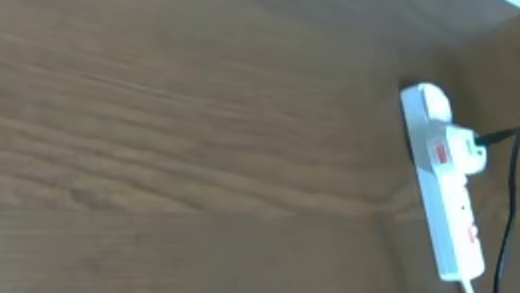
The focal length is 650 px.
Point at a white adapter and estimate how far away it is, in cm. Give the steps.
Position in the image: (449, 154)
Edge pixels: (434, 85), (476, 276)
Size in pixels = sqrt((476 - 434)^2 + (276 - 85)^2) = 196 px
Real size: about 20.4 cm
Distance = focal length * real size / size in pixels = 650 * 20.4 / 196 = 67.7 cm
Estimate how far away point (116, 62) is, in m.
0.46
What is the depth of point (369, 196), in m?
0.62
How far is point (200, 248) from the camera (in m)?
0.46
